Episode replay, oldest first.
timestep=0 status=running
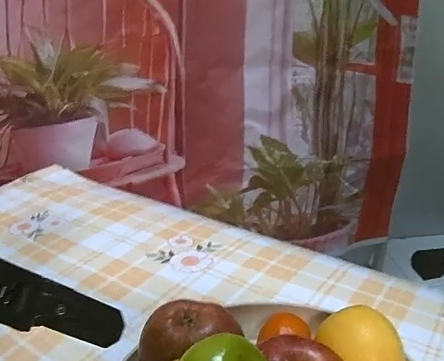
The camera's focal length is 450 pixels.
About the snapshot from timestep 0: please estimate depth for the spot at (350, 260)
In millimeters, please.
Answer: roughly 1046 mm
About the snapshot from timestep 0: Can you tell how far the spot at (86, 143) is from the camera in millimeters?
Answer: roughly 720 mm
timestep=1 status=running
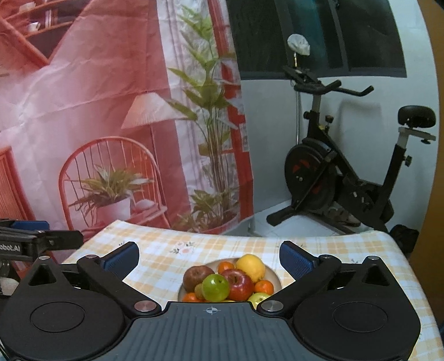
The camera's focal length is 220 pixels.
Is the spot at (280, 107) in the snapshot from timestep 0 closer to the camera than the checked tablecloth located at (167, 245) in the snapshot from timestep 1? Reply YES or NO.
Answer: NO
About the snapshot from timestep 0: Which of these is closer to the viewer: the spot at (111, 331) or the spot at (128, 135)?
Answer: the spot at (111, 331)
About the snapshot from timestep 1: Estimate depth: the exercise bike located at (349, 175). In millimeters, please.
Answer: roughly 936 mm
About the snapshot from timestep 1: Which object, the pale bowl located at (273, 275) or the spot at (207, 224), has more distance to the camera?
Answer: the spot at (207, 224)
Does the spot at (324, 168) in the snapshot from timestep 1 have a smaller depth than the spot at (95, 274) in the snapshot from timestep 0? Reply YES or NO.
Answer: NO
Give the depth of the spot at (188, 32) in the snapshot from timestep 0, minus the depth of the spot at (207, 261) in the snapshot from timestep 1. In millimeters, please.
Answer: 234 mm
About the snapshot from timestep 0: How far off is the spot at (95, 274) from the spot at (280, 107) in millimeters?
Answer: roughly 534 mm
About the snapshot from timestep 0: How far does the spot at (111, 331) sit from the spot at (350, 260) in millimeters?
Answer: roughly 942 mm
